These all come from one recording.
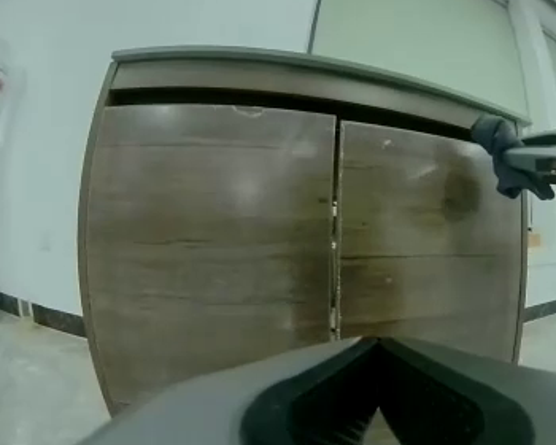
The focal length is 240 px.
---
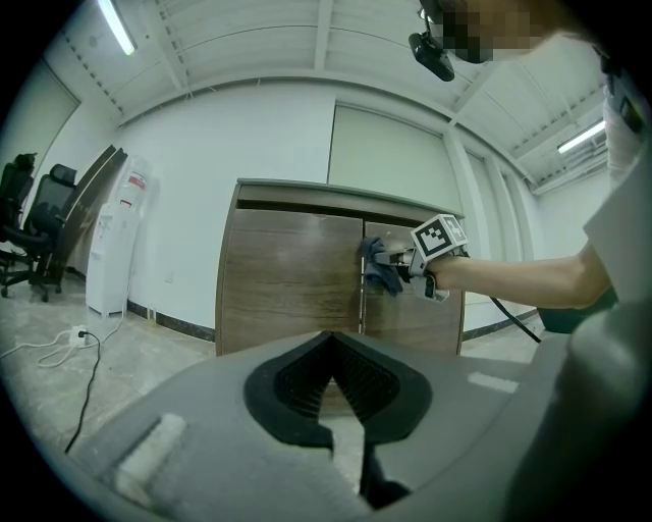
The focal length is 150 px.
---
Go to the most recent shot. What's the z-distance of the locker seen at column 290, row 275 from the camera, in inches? 14.5
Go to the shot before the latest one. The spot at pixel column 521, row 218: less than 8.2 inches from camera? No.
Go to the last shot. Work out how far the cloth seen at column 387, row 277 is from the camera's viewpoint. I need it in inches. 13.9
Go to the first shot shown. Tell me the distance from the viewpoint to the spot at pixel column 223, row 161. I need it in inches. 12.9
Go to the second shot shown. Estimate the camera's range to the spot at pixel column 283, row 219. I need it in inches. 15.1
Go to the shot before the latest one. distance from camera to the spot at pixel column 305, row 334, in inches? 12.4
